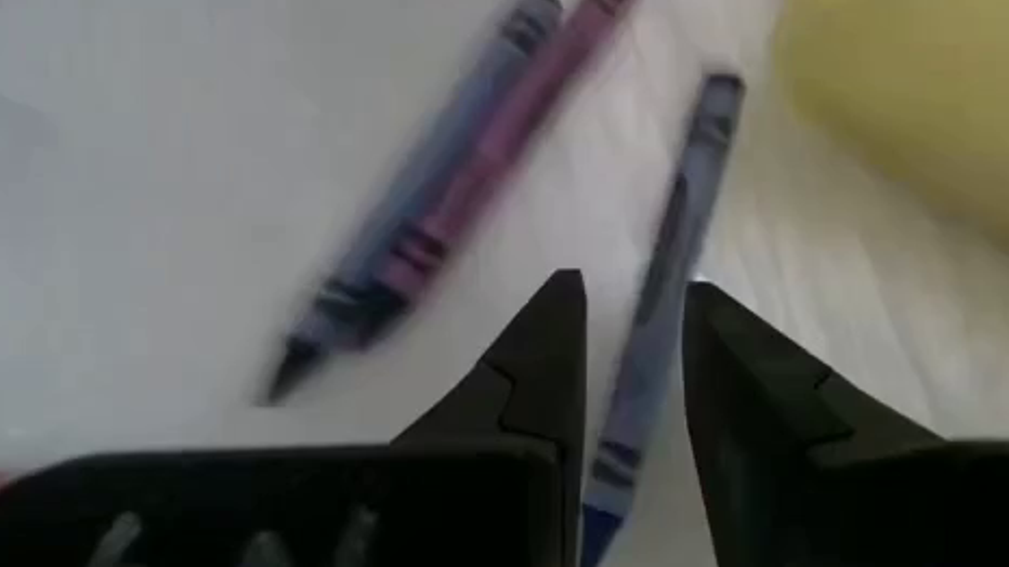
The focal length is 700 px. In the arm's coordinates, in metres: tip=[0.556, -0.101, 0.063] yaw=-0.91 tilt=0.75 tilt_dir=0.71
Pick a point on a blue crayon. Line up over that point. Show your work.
Blue crayon: at (672, 236)
Going straight down, the gripper lands at: (628, 352)
Error right in the picture ≈ 0.010 m
Error up in the picture ≈ 0.024 m
Picture right, in the arm's axes = (cos(yaw), sin(yaw)) = (cos(-0.91), sin(-0.91)) = (0.614, -0.790)
Picture up, in the arm's axes = (-sin(yaw), cos(yaw)) = (0.790, 0.614)
Move = error right * picture right + error up * picture up = 0.010 * (0.614, -0.790) + 0.024 * (0.790, 0.614) = (0.025, 0.007) m
New position = tip + move = (0.556, -0.101) + (0.025, 0.007) = (0.581, -0.094) m
Length of the move = sqrt(0.025^2 + 0.007^2) = 0.026 m
Lined up before the move (within 0.02 m)? 0.026 >= 0.02, so no
